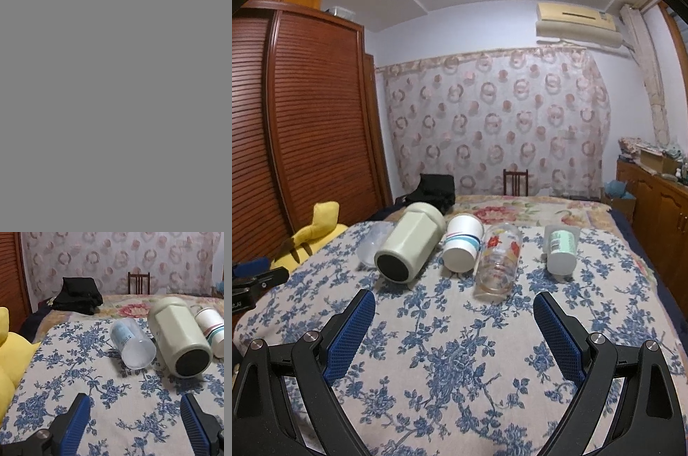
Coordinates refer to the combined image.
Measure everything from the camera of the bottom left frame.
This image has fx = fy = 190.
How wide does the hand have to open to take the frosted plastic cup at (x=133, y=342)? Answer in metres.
Approx. 0.054 m.
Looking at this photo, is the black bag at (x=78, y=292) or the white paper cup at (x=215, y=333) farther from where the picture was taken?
The black bag.
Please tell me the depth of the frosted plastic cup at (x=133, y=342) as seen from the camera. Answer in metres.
Approx. 0.281 m.
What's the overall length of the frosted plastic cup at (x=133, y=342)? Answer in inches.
Approx. 3.8 in.
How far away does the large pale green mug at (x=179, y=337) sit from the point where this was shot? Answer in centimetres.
Approx. 25.8 cm.
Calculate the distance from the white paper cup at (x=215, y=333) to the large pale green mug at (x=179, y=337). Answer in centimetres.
Approx. 9.8 cm.
